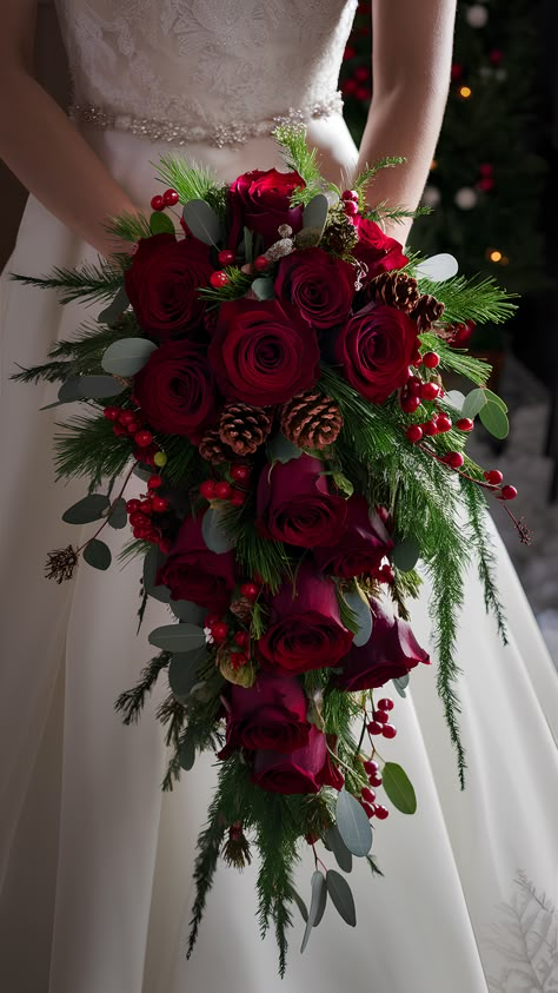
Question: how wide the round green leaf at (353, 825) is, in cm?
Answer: I'd estimate 2.4cm.

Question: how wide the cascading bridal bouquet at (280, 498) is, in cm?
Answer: I'd estimate 33.3cm.

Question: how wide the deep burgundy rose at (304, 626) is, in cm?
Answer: I'd estimate 7.7cm.

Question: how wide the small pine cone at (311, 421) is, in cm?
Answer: I'd estimate 4.4cm.

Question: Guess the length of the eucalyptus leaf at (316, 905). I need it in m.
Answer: 0.062m, roughly.

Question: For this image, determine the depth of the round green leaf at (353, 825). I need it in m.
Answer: Around 1.114m.

